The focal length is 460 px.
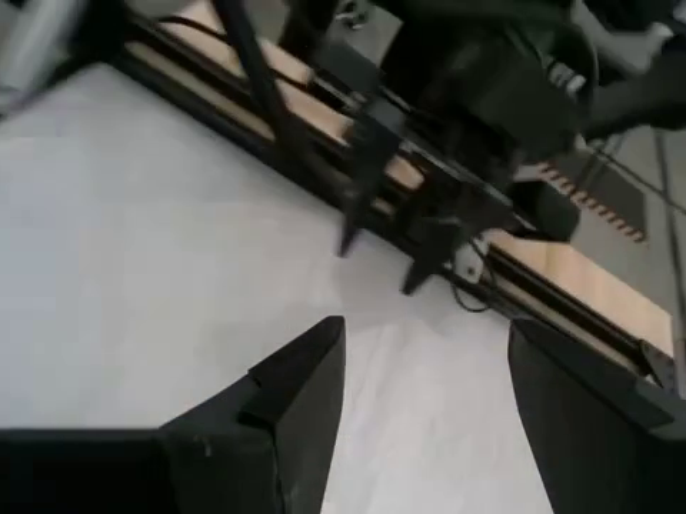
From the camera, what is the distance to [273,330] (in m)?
0.422

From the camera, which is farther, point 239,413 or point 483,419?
point 483,419

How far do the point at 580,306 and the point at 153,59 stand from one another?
1.825 feet

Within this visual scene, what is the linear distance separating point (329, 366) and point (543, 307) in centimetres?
50.4

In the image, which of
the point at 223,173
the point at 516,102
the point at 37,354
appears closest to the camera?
the point at 516,102

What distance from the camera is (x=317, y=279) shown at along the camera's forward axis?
464mm

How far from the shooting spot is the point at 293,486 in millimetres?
68

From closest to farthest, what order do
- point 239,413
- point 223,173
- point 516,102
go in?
point 239,413
point 516,102
point 223,173

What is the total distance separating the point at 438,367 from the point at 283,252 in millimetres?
195

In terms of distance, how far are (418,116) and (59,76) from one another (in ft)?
1.275

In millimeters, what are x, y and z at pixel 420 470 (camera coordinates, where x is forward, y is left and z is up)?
(400, -69, -189)

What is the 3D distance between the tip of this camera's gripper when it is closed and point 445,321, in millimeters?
398

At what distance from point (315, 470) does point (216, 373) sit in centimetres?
33.0

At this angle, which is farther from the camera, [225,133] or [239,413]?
[225,133]

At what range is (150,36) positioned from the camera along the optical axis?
48.7 centimetres

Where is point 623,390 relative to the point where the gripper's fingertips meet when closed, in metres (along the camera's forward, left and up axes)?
(-0.043, -0.022, -0.001)

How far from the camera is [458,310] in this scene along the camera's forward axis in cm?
50.7

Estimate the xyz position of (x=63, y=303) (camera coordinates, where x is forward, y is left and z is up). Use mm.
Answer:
(379, 219, -37)

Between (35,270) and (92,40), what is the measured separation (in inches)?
9.47

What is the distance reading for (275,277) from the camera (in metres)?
0.450

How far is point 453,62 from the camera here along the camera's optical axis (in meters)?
0.251

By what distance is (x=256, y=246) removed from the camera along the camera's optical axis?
0.463 m

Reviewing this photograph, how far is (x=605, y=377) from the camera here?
0.227 feet

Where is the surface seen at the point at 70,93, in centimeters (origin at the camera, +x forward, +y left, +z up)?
(47.8, 27.0, 16.3)

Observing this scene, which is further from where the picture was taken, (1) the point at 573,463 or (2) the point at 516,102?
(2) the point at 516,102

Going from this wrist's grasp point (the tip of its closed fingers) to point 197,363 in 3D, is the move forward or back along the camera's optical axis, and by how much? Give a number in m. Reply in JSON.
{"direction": "forward", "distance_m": 0.280}

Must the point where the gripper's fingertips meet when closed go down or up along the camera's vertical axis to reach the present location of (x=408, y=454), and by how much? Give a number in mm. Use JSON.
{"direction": "down", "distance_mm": 157}
